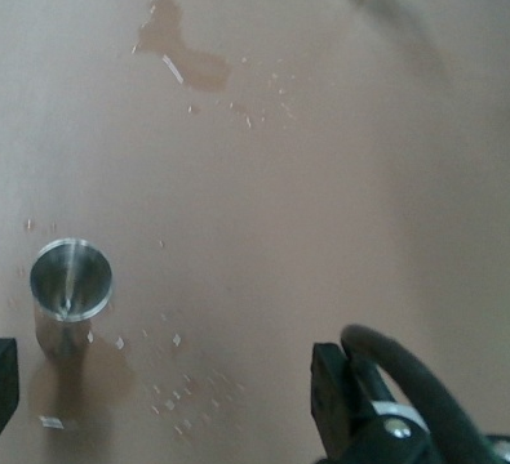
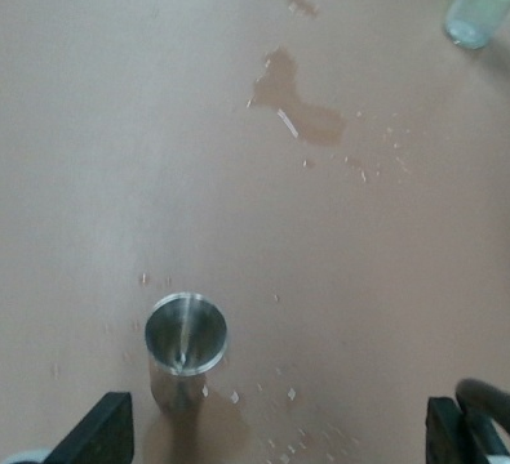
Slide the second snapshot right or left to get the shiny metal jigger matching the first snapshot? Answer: Left.
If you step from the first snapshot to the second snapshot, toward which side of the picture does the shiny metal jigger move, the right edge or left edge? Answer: Right edge.
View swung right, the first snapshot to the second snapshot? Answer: No.
